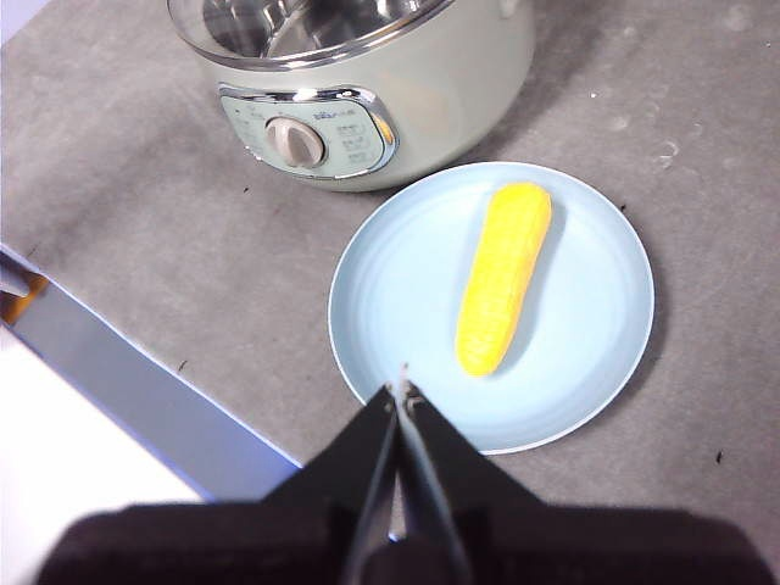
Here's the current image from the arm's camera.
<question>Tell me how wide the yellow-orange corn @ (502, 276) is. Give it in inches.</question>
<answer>1.4 inches</answer>
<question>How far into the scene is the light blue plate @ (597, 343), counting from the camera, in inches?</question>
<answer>12.9 inches</answer>
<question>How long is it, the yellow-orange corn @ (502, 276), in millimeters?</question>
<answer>128 millimeters</answer>
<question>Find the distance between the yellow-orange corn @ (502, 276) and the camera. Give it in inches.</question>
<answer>12.8 inches</answer>
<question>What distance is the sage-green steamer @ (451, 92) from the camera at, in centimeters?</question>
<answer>34.9 centimeters</answer>
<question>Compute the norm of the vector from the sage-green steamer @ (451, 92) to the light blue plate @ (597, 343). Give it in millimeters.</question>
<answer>180 millimeters</answer>
